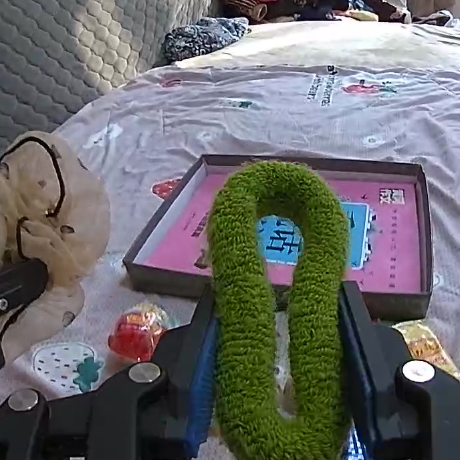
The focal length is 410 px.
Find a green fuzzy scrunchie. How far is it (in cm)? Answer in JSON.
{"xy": [277, 446], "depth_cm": 7.8}
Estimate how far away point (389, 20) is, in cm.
207.6
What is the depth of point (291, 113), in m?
0.72
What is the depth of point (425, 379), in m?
0.07
